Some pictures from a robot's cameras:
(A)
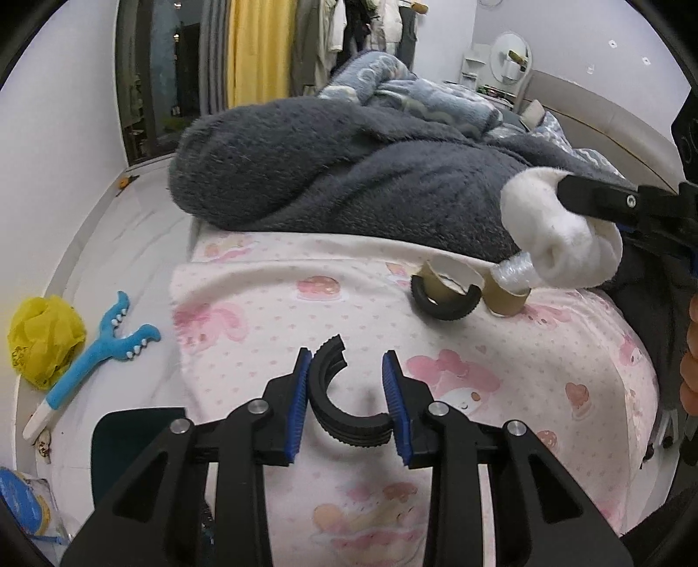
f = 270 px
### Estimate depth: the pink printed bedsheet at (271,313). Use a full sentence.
From the viewpoint of this photo, the pink printed bedsheet at (271,313) is 17.1 cm away.

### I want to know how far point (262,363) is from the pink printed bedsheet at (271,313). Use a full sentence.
The segment joining point (262,363) and the pink printed bedsheet at (271,313) has a length of 3.7 cm.

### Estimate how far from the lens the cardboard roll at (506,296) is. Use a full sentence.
The estimated depth of the cardboard roll at (506,296) from the camera is 18.2 cm.

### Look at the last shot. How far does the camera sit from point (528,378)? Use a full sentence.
Measured from the camera, point (528,378) is 14.6 cm away.

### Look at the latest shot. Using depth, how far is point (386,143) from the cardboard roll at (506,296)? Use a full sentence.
Measured point to point, point (386,143) and the cardboard roll at (506,296) are 18.2 cm apart.

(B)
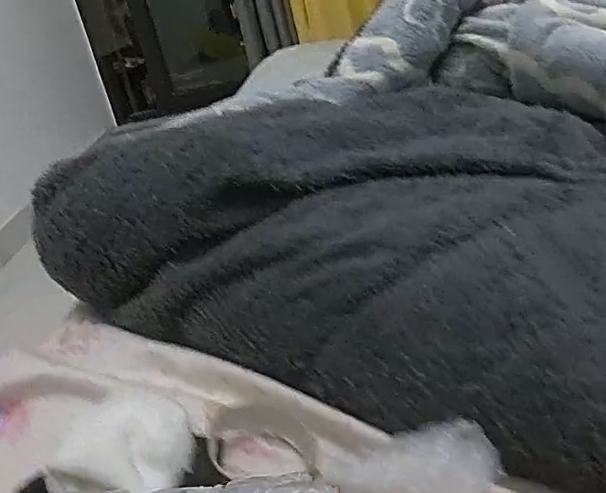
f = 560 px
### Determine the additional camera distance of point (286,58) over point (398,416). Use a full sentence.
Along the viewing axis, point (286,58) lies beyond point (398,416) by 90.5 cm.

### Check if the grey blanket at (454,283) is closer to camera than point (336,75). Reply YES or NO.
YES

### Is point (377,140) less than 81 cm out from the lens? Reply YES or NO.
YES

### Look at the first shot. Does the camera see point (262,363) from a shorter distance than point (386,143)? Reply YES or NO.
YES

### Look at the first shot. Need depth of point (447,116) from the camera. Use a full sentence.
The camera's distance to point (447,116) comes out to 42.2 cm.

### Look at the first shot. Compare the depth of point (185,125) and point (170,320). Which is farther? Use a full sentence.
Looking at point (185,125) and point (170,320), the one further back is point (185,125).

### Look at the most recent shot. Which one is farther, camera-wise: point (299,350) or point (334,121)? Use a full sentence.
From the camera's viewpoint, the farther of point (299,350) and point (334,121) is point (334,121).

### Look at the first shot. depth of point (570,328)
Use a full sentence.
From where the picture was taken, point (570,328) is about 18.4 cm away.

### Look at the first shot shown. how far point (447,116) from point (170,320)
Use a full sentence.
From point (447,116) to point (170,320) it is 87.2 cm.

